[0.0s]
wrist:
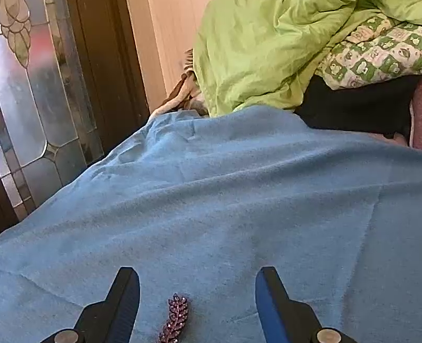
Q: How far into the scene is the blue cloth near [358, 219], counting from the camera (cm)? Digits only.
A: 35.7
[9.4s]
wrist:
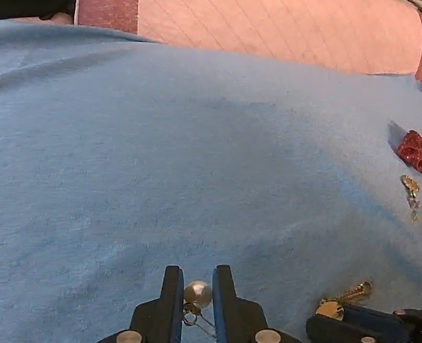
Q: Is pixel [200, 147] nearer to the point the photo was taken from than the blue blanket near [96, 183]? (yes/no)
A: No
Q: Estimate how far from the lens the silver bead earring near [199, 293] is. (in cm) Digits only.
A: 11.7
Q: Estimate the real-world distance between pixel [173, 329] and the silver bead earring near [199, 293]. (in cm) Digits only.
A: 3.4
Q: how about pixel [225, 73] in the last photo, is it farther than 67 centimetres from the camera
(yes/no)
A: No
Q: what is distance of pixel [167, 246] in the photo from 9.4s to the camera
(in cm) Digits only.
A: 20.3
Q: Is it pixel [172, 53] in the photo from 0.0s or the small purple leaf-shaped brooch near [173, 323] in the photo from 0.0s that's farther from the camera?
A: pixel [172, 53] in the photo from 0.0s
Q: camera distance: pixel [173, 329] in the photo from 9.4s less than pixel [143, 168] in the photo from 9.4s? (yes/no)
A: Yes
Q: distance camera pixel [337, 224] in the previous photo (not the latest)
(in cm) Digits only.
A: 35.4
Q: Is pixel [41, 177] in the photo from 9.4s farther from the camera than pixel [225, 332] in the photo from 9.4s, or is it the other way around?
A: pixel [41, 177] in the photo from 9.4s
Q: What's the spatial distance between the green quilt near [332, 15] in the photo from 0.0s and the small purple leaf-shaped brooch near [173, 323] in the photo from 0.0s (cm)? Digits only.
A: 61.1
